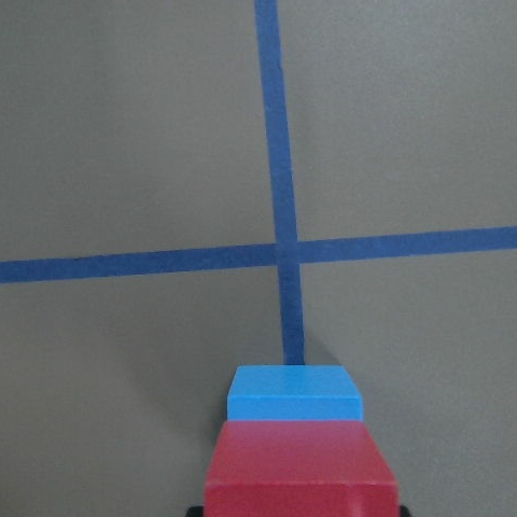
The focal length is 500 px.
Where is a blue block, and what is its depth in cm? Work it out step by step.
Pixel: (265, 392)
Edges: (230, 392), (359, 393)
Size in pixels = √((359 - 230)² + (393 - 392)²) = 129 px
True size ≈ 4.7 cm
Distance from the camera = focal length · true size / size in pixels = 500 · 4.7 / 129 = 18.2 cm
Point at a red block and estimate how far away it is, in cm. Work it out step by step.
Pixel: (273, 469)
Edges: (209, 469), (389, 469)
Size in pixels = 389 - 209 = 180 px
True size ≈ 5.1 cm
Distance from the camera = focal length · true size / size in pixels = 500 · 5.1 / 180 = 14.2 cm
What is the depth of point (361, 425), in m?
0.170
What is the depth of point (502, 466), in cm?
22.5
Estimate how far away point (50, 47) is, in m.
0.224
